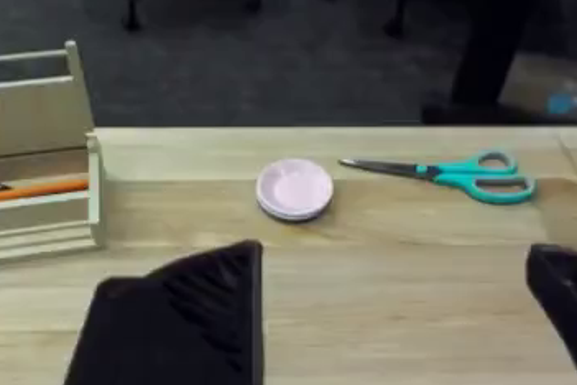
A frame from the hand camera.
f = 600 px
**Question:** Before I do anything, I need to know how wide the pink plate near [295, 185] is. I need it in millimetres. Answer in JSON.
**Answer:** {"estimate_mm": 80}

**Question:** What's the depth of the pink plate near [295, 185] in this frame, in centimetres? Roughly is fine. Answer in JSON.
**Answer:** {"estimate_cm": 65}

